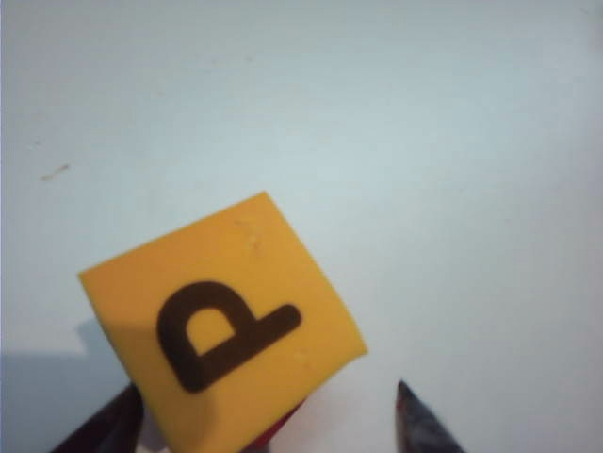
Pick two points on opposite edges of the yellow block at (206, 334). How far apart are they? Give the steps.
True size ≈ 4.9 cm
Edges: (131, 378), (320, 271)
Size in the image = sqrt((320 - 131)^2 + (378 - 271)^2) = 217 px
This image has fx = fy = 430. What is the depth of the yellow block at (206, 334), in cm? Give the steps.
Distance from the camera = focal length * true size / size in the image = 430 * 4.9 / 217 = 9.7 cm
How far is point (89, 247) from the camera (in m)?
0.20
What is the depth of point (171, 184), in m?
0.22
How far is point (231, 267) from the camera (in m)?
0.11
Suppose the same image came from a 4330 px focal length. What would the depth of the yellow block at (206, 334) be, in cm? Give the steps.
Distance from the camera = focal length * true size / size in the image = 4330 * 4.9 / 217 = 97.8 cm
